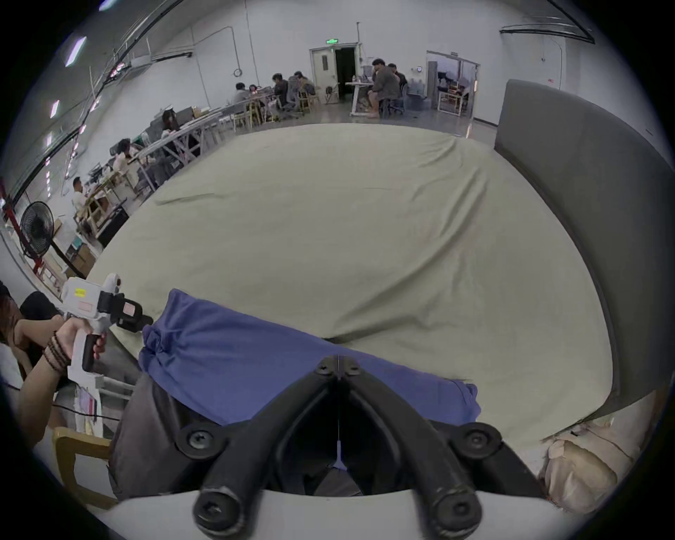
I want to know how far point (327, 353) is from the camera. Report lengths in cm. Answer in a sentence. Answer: Point (327, 353) appears at a camera distance of 25.0 cm.
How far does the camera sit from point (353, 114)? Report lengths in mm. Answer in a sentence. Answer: The depth of point (353, 114) is 3311 mm.
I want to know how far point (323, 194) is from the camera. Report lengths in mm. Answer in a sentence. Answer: The camera is separated from point (323, 194) by 504 mm.
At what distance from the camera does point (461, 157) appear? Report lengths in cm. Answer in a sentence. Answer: Along the camera's viewing axis, point (461, 157) is 67.2 cm out.
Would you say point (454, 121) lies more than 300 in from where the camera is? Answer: No
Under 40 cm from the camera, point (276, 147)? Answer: No
